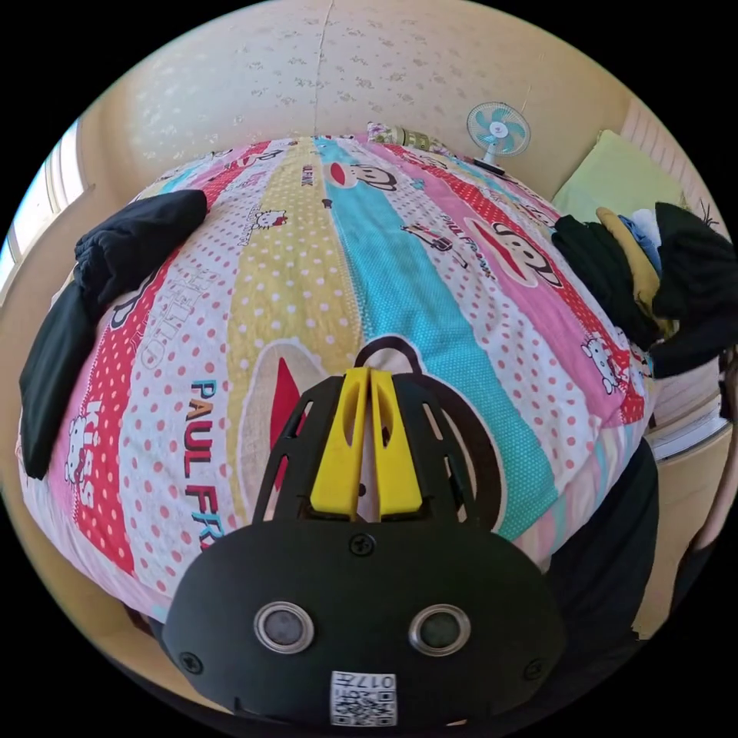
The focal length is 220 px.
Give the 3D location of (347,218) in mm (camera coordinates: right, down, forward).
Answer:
(-39, -241, 279)

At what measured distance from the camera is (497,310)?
243 mm

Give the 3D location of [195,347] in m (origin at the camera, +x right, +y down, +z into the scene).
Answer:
(-0.160, -0.026, 0.156)

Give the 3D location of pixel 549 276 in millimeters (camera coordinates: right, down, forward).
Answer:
(349, -198, 316)

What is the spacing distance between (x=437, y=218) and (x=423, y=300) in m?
0.263

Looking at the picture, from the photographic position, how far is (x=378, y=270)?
0.745 ft

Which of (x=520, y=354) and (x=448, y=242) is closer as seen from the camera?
(x=520, y=354)

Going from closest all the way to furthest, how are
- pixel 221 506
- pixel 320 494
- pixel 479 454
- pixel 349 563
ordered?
1. pixel 349 563
2. pixel 320 494
3. pixel 221 506
4. pixel 479 454

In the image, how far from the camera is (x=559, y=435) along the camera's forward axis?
0.501ft

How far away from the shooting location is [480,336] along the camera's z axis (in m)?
0.213

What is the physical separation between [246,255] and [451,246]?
11.48 inches

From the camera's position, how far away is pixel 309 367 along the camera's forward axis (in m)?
0.175

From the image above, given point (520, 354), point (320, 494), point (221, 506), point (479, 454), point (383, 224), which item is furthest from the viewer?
point (383, 224)

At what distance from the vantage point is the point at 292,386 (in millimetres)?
163

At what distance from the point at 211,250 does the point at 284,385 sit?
237 mm

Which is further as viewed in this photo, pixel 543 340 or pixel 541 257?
pixel 541 257

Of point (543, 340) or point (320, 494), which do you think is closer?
point (320, 494)

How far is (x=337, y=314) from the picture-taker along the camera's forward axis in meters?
0.198

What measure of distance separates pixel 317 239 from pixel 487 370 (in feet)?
0.824

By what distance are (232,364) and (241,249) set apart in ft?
0.551

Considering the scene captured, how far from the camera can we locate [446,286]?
241 mm

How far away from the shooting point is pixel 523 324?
23.3 centimetres

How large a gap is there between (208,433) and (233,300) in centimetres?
12.9
